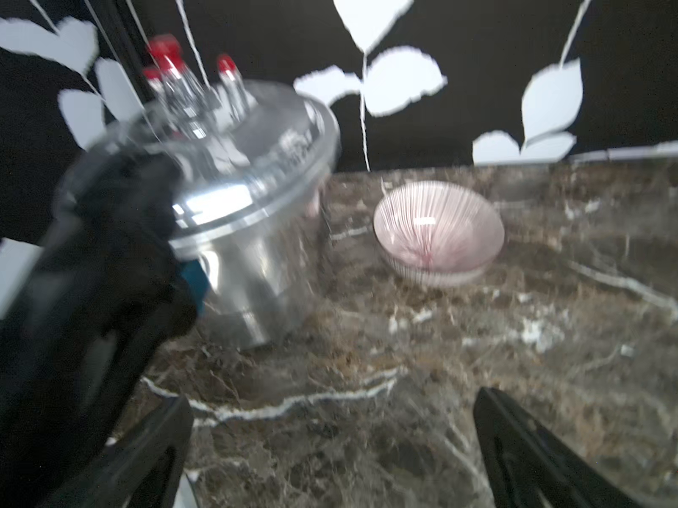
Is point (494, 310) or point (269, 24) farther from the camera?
point (269, 24)

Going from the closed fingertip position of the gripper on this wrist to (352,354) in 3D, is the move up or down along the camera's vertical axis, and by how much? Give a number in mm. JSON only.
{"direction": "down", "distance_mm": 35}

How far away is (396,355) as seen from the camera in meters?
0.253

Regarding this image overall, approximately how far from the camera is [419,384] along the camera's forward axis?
236 mm

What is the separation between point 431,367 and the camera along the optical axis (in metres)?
0.244

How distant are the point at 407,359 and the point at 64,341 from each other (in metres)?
0.225

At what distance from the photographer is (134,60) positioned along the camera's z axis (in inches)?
14.11

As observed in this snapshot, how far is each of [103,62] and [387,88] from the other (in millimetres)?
361

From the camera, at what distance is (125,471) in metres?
0.067

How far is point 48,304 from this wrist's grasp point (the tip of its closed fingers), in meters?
0.111

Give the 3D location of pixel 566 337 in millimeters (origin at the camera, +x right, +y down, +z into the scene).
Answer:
(191, 66, 252)

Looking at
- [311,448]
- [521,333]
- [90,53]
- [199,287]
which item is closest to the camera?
[199,287]

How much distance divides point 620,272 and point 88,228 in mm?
418

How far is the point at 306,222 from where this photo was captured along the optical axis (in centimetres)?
21.7

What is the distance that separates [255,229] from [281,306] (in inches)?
3.96

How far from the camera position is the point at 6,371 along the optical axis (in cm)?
9.1

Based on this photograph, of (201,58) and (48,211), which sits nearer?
(48,211)

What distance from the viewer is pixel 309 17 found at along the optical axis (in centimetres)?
33.6

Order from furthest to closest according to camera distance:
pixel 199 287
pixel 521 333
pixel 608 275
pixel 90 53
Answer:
pixel 90 53 > pixel 608 275 > pixel 521 333 > pixel 199 287

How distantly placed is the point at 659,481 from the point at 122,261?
329 mm

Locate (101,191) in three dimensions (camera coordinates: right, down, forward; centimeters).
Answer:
(-11.9, -2.9, 13.6)

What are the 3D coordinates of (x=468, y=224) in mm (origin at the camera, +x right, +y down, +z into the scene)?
(129, -28, 294)

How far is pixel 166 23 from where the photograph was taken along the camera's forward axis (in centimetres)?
34.3

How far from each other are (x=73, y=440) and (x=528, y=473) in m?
0.156

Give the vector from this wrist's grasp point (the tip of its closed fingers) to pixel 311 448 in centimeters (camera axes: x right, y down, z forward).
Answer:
(-1.7, 8.7, 11.7)

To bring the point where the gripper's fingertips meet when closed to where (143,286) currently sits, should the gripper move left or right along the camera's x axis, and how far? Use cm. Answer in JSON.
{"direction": "left", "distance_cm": 8.8}
